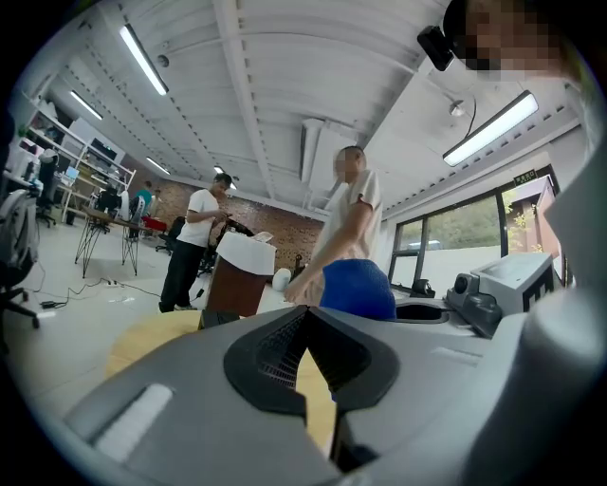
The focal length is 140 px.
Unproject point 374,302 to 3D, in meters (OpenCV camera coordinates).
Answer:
(0.059, 0.055, 0.111)

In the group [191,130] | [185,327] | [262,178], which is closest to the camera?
[185,327]

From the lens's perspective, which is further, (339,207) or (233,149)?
(233,149)

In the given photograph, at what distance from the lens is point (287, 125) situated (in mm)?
1926

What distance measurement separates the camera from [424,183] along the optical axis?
2.15 metres

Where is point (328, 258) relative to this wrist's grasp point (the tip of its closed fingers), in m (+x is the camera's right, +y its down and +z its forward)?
(0.093, 0.035, 0.512)

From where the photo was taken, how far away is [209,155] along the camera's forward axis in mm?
3111

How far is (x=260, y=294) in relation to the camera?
3.495 ft

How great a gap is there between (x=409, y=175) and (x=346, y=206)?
2388mm

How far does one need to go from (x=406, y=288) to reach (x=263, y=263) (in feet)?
10.27

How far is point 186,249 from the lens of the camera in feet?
3.82

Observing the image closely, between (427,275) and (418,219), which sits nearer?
(427,275)

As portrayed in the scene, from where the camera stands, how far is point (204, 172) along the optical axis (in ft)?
13.11

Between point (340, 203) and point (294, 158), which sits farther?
point (294, 158)

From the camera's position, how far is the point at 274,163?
3060 mm

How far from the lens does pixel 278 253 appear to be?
4285 millimetres

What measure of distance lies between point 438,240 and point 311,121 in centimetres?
304.7

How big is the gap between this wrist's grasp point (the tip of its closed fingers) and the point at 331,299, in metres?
0.03

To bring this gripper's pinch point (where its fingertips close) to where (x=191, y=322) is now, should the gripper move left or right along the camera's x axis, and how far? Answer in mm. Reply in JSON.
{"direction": "left", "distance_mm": 405}

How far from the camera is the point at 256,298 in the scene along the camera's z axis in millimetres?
1052

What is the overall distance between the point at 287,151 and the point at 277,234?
8.308 ft

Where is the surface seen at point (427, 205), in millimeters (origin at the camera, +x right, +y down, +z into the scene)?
(2430, -664, 2323)

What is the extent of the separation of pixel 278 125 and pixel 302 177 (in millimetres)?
1056

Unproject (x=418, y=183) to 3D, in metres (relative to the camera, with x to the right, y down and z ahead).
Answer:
(2.154, -1.050, 2.217)

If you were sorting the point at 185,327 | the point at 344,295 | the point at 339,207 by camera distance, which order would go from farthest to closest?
the point at 339,207
the point at 185,327
the point at 344,295

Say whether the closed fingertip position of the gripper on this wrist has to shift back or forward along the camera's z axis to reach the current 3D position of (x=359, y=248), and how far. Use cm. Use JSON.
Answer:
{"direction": "forward", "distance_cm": 56.5}

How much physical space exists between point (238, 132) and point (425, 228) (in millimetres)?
4270
